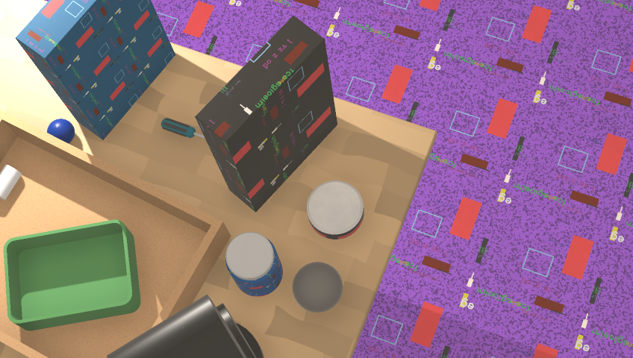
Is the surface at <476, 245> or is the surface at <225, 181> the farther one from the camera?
The surface at <476, 245>, by depth.
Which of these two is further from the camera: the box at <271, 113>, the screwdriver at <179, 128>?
It would be the screwdriver.
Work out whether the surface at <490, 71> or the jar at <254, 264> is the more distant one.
It's the surface at <490, 71>.
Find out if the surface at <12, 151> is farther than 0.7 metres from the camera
yes
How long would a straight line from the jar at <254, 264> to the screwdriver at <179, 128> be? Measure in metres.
Straight line: 0.29 metres.
